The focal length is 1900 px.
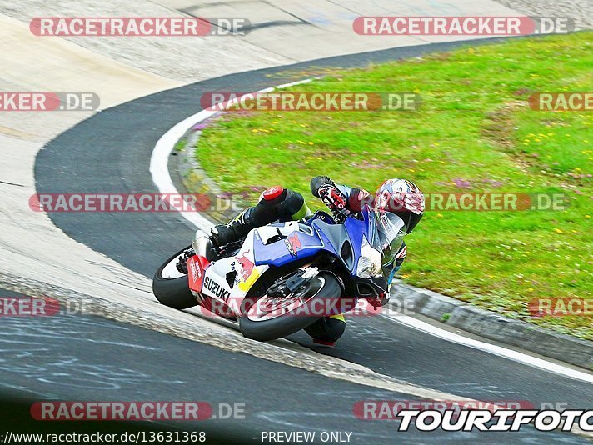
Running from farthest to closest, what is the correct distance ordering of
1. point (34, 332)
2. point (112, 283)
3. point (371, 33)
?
point (371, 33) → point (112, 283) → point (34, 332)

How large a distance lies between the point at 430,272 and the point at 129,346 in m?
8.26

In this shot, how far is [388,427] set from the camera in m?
12.1

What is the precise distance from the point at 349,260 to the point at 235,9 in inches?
1571

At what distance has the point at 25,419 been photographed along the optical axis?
9531 millimetres

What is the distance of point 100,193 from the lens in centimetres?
2609

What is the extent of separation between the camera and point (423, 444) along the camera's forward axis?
1167 cm

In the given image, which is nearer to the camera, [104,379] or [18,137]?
[104,379]

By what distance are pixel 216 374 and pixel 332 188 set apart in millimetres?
3067

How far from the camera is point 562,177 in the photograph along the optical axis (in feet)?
101

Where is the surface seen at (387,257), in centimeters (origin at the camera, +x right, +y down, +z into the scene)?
(75, 29, 1560)

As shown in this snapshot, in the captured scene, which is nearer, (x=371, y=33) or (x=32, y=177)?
(x=32, y=177)

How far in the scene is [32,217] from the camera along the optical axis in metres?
23.4

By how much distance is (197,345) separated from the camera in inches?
554

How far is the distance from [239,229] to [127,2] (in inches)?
1442

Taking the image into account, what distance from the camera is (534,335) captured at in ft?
59.8

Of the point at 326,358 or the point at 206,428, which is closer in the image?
the point at 206,428

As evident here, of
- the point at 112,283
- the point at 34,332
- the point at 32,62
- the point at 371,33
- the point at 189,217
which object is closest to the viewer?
the point at 34,332

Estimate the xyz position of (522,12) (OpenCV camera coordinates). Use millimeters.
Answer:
(7217, -6685, 60588)

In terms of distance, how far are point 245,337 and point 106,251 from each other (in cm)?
652

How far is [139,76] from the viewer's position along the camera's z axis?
42363 millimetres

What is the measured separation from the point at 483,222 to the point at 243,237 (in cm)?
952

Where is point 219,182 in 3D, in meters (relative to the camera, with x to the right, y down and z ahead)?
(-1.12, -0.59, 27.74)
